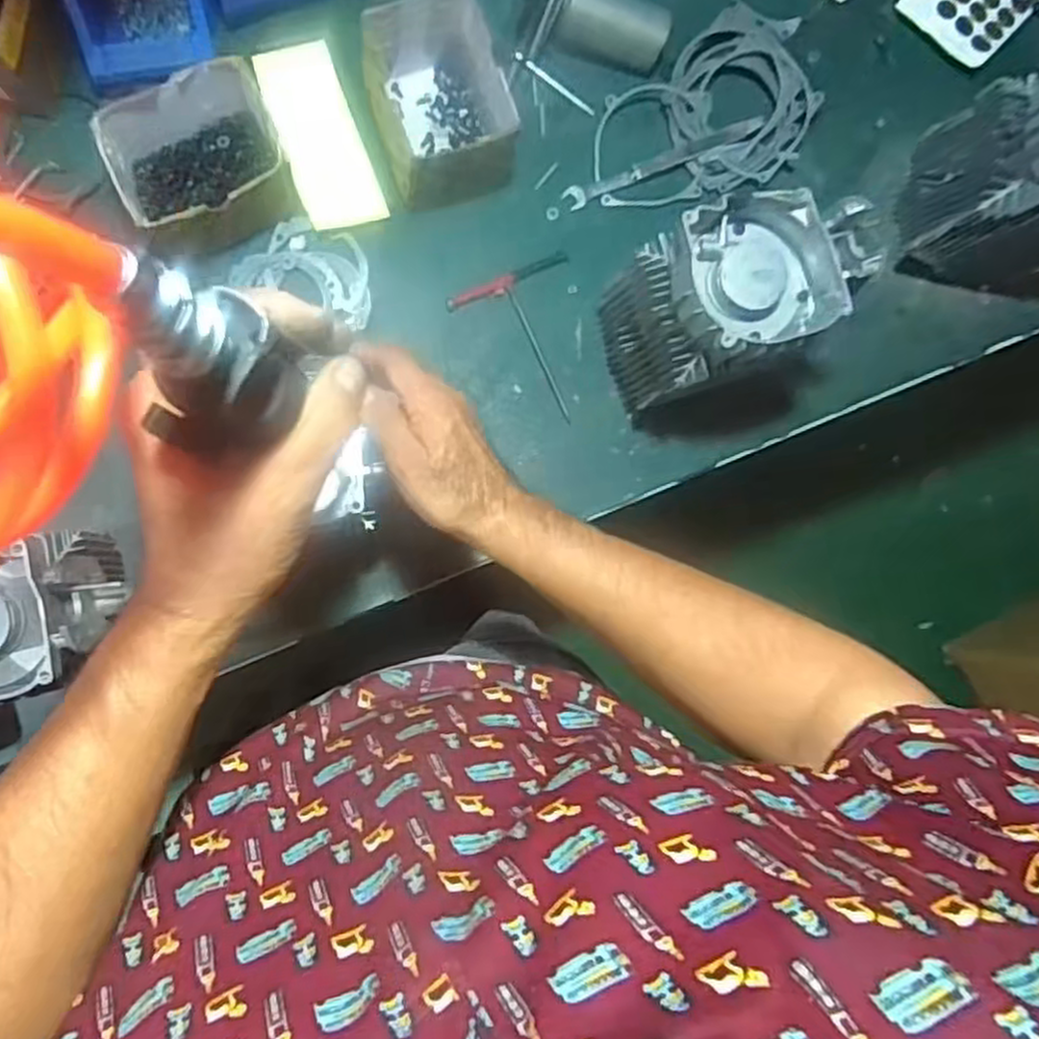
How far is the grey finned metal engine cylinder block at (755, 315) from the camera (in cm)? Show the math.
Edges: (602, 344), (877, 235)
True span ≈ 25.7 cm
Apparent span = sqrt((877 - 602)^2 + (344 - 235)^2) = 296 px
Focal length ≈ 760 px
Depth = focal length * true span / apparent span = 760 * 25.7 / 296 = 66.0 cm
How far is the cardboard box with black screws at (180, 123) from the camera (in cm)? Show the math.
Edges: (165, 81), (234, 247)
True span ≈ 16.7 cm
Apparent span = sqrt((234 - 165)^2 + (247 - 81)^2) = 180 px
Depth = focal length * true span / apparent span = 760 * 16.7 / 180 = 70.5 cm
